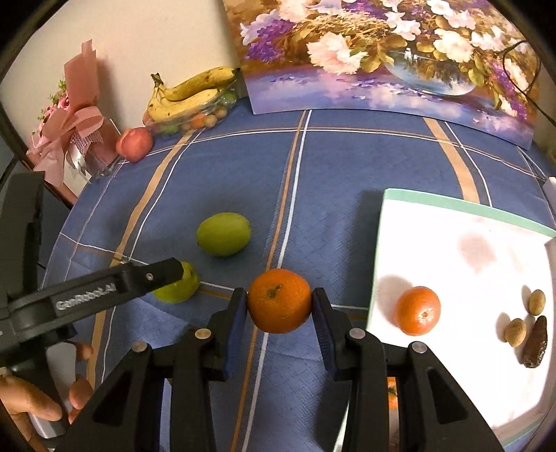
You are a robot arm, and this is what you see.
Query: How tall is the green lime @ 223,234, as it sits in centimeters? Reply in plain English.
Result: It's 3.1 cm tall.
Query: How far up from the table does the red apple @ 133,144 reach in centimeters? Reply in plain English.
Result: I'd say 5.7 cm.
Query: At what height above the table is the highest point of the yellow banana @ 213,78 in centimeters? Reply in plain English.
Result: It reaches 9.3 cm.
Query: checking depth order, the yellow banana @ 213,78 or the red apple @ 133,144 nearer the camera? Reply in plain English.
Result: Closer: the yellow banana
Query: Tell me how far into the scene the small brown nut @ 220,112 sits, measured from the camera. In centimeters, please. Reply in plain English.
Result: I'd estimate 33.2 cm.
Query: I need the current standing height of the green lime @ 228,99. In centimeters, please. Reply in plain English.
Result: It's 3.6 cm tall.
